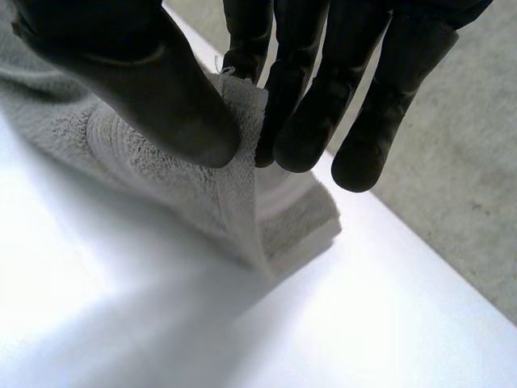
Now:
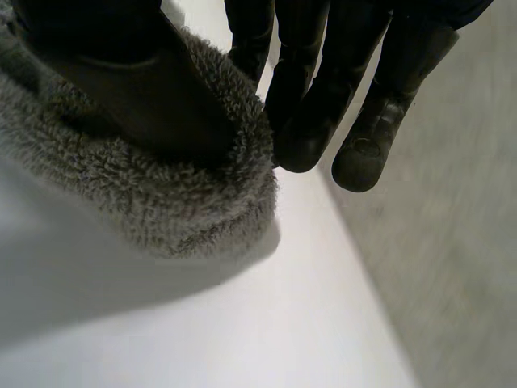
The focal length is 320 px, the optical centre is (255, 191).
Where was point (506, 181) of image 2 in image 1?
[479, 77]
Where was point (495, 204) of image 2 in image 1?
[477, 103]
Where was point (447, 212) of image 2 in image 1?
[435, 130]
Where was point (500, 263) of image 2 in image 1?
[505, 157]
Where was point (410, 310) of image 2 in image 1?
[439, 236]
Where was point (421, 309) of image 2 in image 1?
[449, 231]
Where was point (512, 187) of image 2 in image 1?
[487, 81]
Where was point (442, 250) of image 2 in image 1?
[445, 167]
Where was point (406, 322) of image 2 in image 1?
[440, 248]
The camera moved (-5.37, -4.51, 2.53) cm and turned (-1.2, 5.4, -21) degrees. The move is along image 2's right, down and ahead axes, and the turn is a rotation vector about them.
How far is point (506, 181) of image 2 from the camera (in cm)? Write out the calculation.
Match in image 1: (479, 77)
Lens distortion: small
With the camera's turn undone = (479, 77) rotated by (1.2, -5.4, 21) degrees = (463, 155)
Disparity in x = 463 - 506 = -43 px
Pixels from centre = 463 - 255 = 208 px
Depth = (focal length * move right - pixels from centre * move ahead) / disparity = (320 * (-5.37) - 208 * 2.53) / (-43) = (-1718.4 - 526.24) / (-43) = -2244.64 / (-43) = 52.2 cm
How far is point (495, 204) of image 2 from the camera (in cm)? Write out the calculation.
Match in image 1: (477, 103)
Lens distortion: small
With the camera's turn undone = (477, 103) rotated by (1.2, -5.4, 21) degrees = (453, 177)
Disparity in x = 453 - 495 = -42 px
Pixels from centre = 453 - 255 = 198 px
Depth = (focal length * move right - pixels from centre * move ahead) / disparity = (320 * (-5.37) - 198 * 2.53) / (-42) = (-1718.4 - 500.94) / (-42) = -2219.34 / (-42) = 52.8 cm
